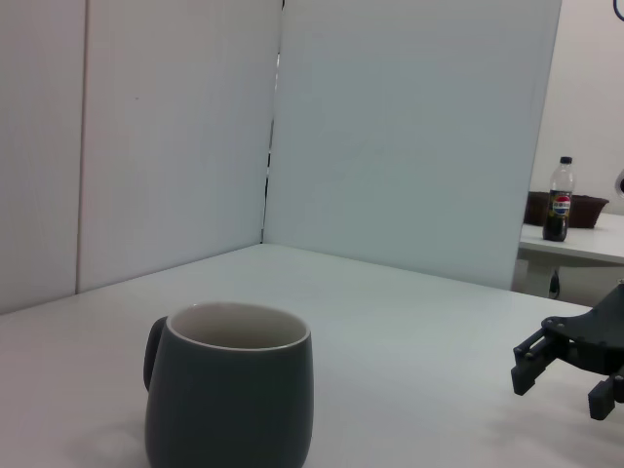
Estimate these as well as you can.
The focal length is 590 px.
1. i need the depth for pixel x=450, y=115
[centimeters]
85.3 centimeters
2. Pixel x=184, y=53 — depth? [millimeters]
726 millimeters
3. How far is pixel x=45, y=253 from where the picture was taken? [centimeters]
58.1 centimeters
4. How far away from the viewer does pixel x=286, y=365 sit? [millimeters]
304 millimeters
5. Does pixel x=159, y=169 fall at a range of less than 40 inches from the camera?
Yes
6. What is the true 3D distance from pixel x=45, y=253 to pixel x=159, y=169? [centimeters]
18.4 centimeters
